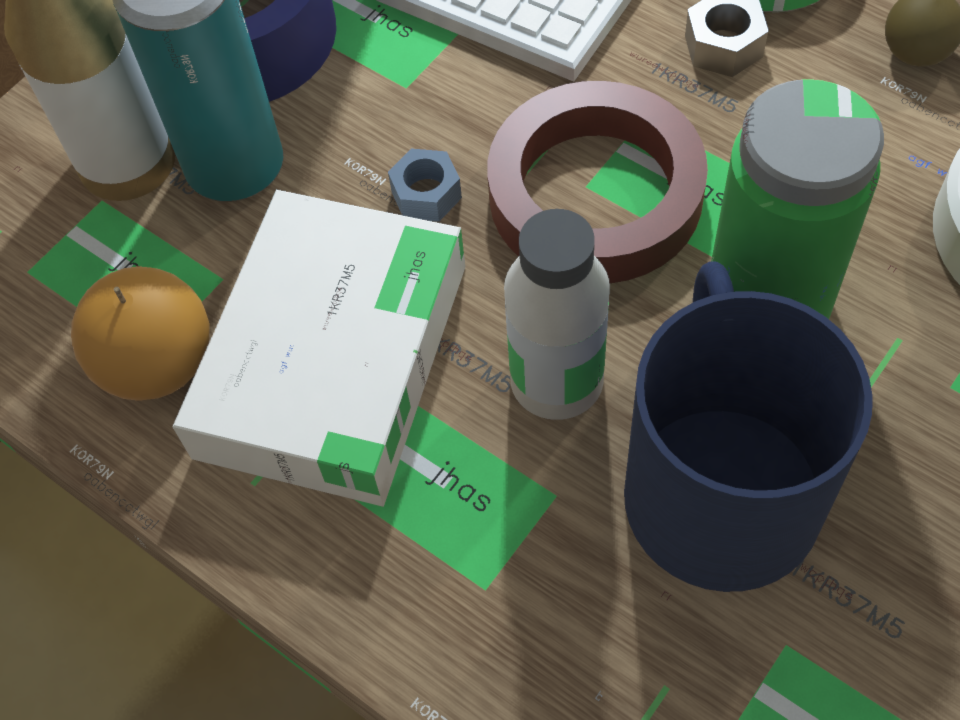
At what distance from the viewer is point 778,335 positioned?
529 millimetres

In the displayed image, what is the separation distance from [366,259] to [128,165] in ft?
0.468

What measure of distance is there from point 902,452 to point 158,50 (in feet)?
1.240

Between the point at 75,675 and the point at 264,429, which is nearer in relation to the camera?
the point at 264,429

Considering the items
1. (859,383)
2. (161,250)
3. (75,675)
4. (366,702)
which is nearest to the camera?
(859,383)

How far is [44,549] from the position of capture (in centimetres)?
133.9

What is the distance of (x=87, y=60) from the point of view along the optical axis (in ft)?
1.942

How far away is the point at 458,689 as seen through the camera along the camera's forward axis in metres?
0.545

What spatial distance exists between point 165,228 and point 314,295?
0.377 ft

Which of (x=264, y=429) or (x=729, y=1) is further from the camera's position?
(x=729, y=1)

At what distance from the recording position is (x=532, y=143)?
662 mm

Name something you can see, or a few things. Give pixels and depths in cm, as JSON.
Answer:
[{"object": "mug", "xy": [741, 428], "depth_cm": 59.2}, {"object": "nut", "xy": [420, 170], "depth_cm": 66.8}]

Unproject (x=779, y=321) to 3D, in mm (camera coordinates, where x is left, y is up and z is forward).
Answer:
(-120, 15, 520)

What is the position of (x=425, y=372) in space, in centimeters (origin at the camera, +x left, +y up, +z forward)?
(2.6, -0.6, 61.0)

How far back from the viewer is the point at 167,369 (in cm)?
58.5

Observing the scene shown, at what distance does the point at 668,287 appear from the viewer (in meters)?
0.636

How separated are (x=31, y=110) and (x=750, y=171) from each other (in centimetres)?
40.9

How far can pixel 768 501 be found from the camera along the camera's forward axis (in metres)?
0.472
